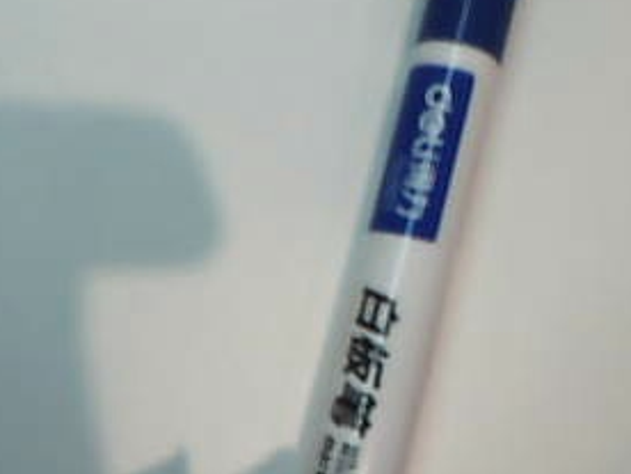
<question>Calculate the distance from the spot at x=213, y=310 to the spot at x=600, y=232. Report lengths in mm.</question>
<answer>68</answer>
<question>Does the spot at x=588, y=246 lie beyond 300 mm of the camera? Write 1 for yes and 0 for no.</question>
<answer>0</answer>
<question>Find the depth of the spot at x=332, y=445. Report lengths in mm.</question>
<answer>157</answer>
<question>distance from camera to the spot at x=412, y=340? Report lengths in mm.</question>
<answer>160</answer>
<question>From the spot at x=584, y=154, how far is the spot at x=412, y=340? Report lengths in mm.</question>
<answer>49</answer>
